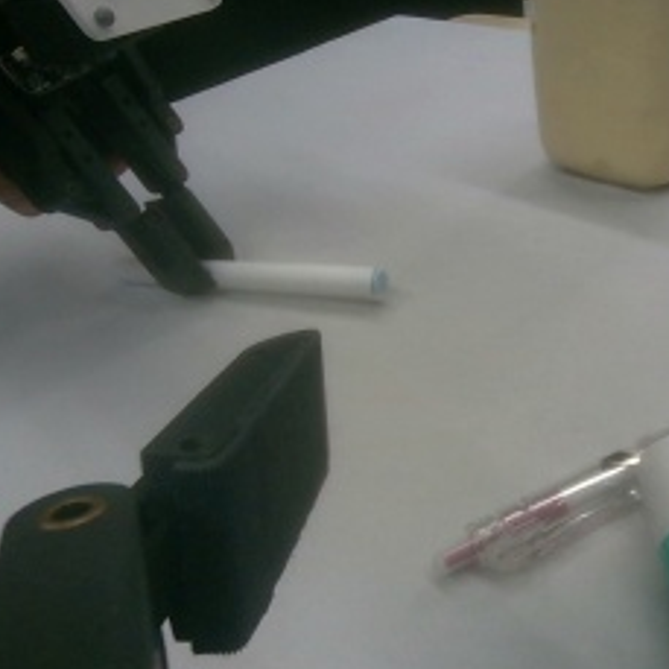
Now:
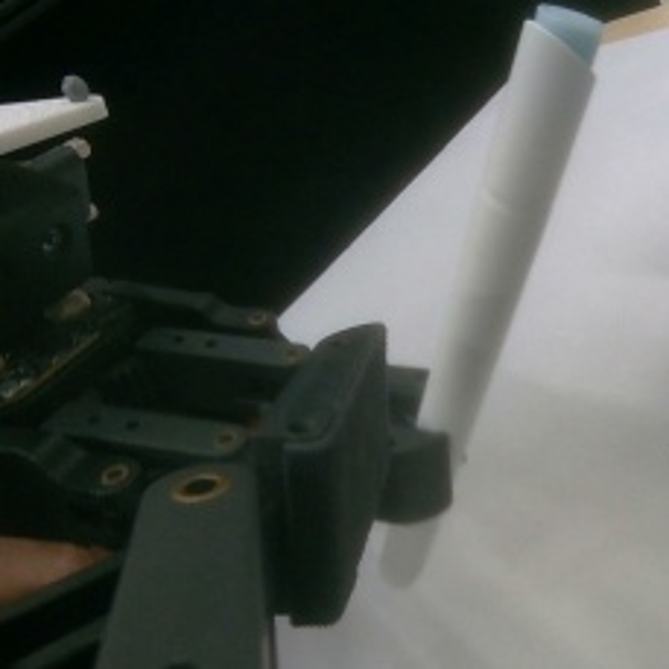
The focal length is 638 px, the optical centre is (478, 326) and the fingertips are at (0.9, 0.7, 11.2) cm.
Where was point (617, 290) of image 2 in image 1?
[424, 182]
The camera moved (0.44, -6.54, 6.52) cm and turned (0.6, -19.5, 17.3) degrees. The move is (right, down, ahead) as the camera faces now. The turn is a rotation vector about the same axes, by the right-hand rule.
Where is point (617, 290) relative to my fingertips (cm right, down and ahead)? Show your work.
In image 1: (424, 182)
Lens distortion: small
Without the rotation = (424, 182) rotated by (-0.6, 19.5, -17.3) degrees = (600, 176)
Parallax in y = 176 - 290 = -114 px
Pixels from centre = 176 - 326 = -150 px
Depth = (focal length × move down - pixels from centre × move ahead) / parallax = (638 × (-6.54) - (-150) × 6.52) / (-114) = (-4172.52 - (-978)) / (-114) = -3194.52 / (-114) = 28.0 cm
Right of the camera = (x - centre x) × depth / focal length = (617 - 478) × 28.0 / 638 = 6.1 cm
Down from the camera = (y - centre y) × depth / focal length = (290 - 326) × 28.0 / 638 = -1.6 cm
From the fingertips = (right, down, depth) - fingertips = (6.1, -1.6, 28.0) - (0.9, 0.7, 11.2) = (5.2, -2.3, 16.8) cm
Would closing now pinch that exact spot? no
